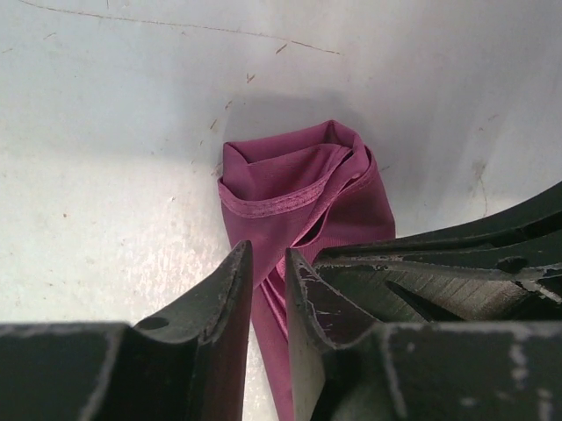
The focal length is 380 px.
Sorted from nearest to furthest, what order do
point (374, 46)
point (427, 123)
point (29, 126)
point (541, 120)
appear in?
1. point (29, 126)
2. point (374, 46)
3. point (427, 123)
4. point (541, 120)

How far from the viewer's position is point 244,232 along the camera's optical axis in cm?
16.4

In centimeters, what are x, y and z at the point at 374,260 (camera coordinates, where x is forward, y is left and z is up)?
(16.0, -3.9, -2.1)

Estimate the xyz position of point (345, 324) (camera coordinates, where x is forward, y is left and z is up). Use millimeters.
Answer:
(75, -13, -23)

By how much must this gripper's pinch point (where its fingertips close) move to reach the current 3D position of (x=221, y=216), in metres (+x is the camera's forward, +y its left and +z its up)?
(0.042, 0.024, 0.015)

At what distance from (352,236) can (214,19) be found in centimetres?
12.0

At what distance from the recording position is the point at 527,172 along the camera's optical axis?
0.24m

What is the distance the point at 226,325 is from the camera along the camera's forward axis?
75 mm

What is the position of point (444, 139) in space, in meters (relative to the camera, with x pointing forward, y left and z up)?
(0.211, -0.090, 0.040)

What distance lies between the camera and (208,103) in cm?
17.0

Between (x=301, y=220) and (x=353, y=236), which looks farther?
(x=353, y=236)

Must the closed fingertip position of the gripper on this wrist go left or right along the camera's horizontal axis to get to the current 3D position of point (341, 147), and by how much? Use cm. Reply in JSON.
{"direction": "right", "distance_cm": 3.3}

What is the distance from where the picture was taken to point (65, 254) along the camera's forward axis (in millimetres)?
176

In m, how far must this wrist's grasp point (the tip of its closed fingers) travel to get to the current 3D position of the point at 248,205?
0.02

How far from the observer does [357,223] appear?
0.19 metres

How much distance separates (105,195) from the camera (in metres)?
0.17

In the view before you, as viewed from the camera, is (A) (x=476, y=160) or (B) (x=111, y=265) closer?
(B) (x=111, y=265)

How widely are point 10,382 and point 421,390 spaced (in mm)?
34

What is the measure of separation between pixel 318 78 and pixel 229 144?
0.173 feet

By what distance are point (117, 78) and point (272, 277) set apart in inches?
4.75

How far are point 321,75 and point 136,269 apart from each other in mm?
132

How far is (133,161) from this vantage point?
0.558 ft

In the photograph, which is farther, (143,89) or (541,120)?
(541,120)

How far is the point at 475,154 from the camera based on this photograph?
22.0cm

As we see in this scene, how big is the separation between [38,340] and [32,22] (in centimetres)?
15.7

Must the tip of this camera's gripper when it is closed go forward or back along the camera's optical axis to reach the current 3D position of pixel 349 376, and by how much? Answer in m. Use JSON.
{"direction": "back", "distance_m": 0.105}

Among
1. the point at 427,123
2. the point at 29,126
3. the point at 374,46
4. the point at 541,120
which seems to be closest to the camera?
the point at 29,126
